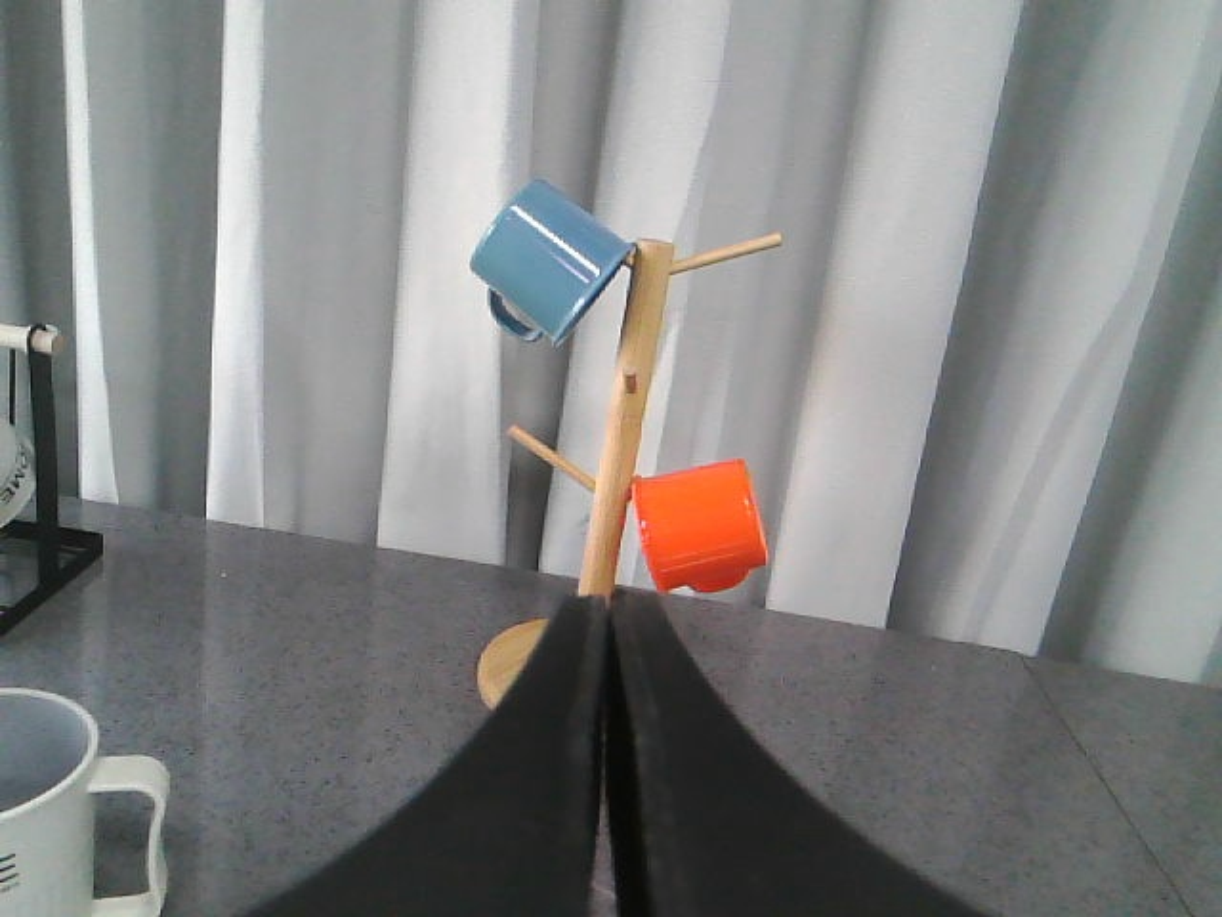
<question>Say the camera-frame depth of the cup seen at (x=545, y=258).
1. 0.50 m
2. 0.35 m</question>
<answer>1</answer>
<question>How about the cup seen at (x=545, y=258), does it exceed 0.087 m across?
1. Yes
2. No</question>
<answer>2</answer>
